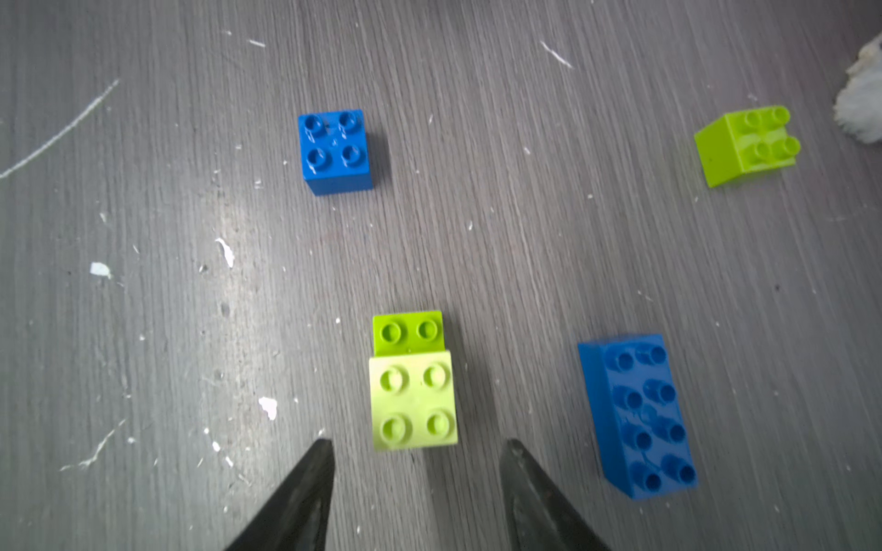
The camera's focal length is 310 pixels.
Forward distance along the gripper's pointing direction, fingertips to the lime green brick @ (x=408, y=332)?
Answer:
5.0 centimeters
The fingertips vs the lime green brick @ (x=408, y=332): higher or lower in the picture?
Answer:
Lower
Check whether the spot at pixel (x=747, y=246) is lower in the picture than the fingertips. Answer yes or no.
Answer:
No
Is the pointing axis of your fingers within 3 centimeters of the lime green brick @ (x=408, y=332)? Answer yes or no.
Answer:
Yes
